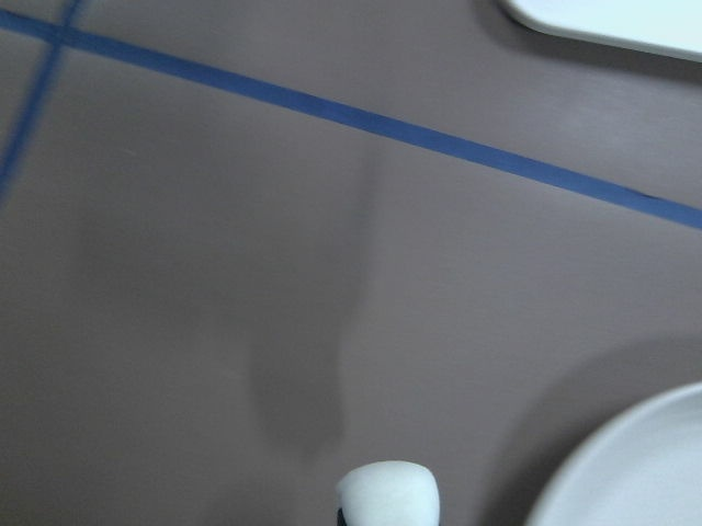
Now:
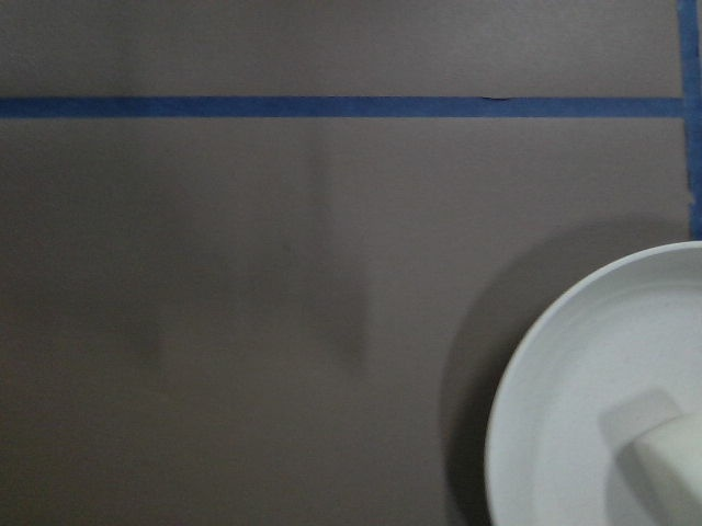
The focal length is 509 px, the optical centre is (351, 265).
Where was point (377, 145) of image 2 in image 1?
[596, 224]
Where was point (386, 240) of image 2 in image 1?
[585, 315]
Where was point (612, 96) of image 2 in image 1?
out of view
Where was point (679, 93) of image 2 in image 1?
out of view
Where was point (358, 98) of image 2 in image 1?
[587, 176]
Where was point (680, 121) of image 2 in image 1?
out of view
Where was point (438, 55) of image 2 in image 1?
[669, 155]
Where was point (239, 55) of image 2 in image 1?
[487, 110]
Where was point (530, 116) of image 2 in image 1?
out of view
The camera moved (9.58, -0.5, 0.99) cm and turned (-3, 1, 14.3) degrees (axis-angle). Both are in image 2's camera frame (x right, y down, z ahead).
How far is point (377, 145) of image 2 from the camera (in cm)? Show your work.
Match in image 1: (596, 224)
Lens distortion: small
Corrected for the turn = (596, 224) rotated by (3, -1, -14.3) degrees = (566, 139)
Shift in x = 566 - 377 = 189 px
Pixels from centre = 566 - 351 = 215 px
Depth = (focal length · move right - pixels from centre · move ahead) / shift = (509 · 9.58 - 215 · 0.99) / 189 = (4876.22 - 212.85) / 189 = 4663.37 / 189 = 24.7 cm
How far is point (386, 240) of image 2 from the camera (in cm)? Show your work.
Match in image 1: (585, 315)
Lens distortion: small
Corrected for the turn = (585, 315) rotated by (3, -1, -14.3) degrees = (576, 231)
Shift in x = 576 - 386 = 190 px
Pixels from centre = 576 - 351 = 225 px
Depth = (focal length · move right - pixels from centre · move ahead) / shift = (509 · 9.58 - 225 · 0.99) / 190 = (4876.22 - 222.75) / 190 = 4653.47 / 190 = 24.5 cm
